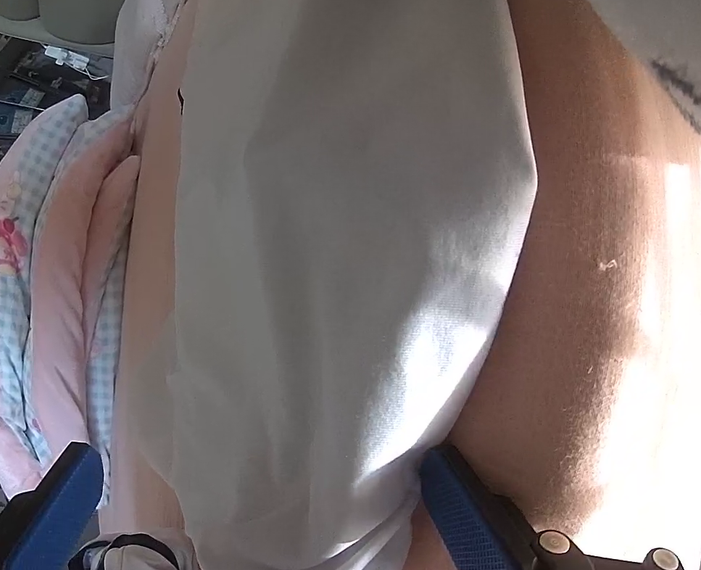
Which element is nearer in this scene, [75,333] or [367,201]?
[367,201]

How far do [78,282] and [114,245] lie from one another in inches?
4.03

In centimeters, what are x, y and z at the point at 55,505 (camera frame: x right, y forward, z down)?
(-5.9, 6.9, 4.5)

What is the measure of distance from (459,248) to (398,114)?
37mm

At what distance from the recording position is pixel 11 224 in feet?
2.203

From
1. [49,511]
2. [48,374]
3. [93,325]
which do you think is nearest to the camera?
[49,511]

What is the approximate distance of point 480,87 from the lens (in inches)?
3.68

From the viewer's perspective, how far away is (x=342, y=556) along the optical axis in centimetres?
10.9

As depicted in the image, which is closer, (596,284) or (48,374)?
(596,284)

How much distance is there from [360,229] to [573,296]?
0.184 ft

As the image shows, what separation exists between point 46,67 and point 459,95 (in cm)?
246.2

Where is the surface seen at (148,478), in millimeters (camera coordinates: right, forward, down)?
(-265, 513, 261)

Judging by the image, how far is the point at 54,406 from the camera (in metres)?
0.706

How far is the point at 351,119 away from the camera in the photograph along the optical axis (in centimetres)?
11.3

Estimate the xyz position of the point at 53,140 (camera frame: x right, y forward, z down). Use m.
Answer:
(-0.566, 0.702, -0.304)

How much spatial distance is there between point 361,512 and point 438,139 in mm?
96

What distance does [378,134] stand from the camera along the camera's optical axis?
0.360ft

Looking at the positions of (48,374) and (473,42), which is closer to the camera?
(473,42)

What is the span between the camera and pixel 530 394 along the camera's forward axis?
4.17 inches

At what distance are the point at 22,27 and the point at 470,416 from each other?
5.897 feet

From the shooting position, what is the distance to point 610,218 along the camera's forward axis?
0.095 metres

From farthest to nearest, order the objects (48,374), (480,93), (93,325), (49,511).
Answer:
1. (93,325)
2. (48,374)
3. (480,93)
4. (49,511)

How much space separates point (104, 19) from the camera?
1.108 meters
